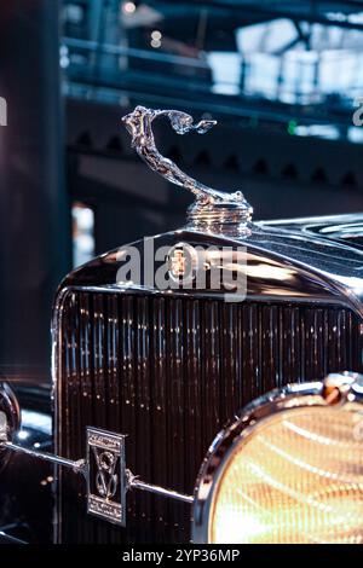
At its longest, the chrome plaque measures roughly 0.10 m.
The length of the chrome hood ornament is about 0.18 m.
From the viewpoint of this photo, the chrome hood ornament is 1.50 m away.
